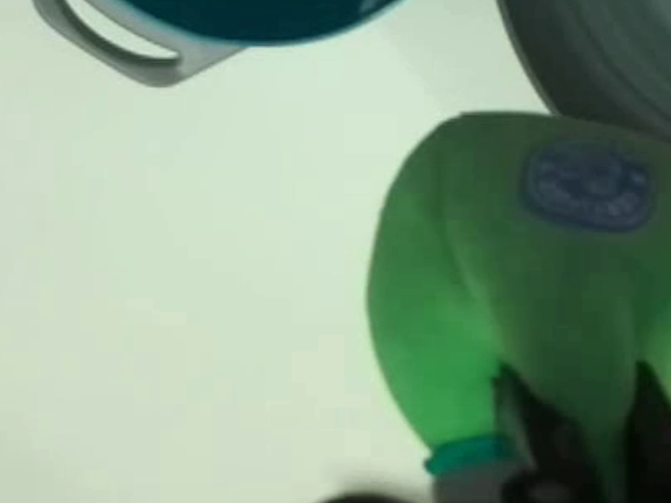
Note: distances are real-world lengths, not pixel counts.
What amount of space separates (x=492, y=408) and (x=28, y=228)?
34.4 cm

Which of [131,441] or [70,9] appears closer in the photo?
[70,9]

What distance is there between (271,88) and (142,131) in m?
0.05

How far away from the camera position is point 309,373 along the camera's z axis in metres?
0.50

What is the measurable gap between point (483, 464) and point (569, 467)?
0.03m

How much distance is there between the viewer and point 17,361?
0.52 m

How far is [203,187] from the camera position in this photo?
17.75 inches

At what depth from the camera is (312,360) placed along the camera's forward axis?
1.630 feet

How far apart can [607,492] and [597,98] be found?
0.25 m

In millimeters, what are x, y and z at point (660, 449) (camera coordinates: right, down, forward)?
(38, 23, 140)

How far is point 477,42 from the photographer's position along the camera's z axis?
1.317 ft

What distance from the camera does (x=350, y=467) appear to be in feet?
1.75

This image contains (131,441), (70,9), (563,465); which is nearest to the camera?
(563,465)

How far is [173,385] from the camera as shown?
51.6 centimetres

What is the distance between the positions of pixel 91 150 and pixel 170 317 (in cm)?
8.1

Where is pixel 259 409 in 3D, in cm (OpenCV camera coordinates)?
(-3.3, 6.8, 51.8)

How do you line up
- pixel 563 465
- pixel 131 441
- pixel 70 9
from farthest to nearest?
1. pixel 131 441
2. pixel 70 9
3. pixel 563 465

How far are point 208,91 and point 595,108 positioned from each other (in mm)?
135

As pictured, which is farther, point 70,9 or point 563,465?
point 70,9

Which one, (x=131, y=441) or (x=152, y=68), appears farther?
(x=131, y=441)

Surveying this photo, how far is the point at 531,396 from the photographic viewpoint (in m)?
0.15

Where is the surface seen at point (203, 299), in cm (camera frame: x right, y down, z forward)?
(-5.3, 1.9, 48.4)

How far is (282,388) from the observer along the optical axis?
1.671 feet
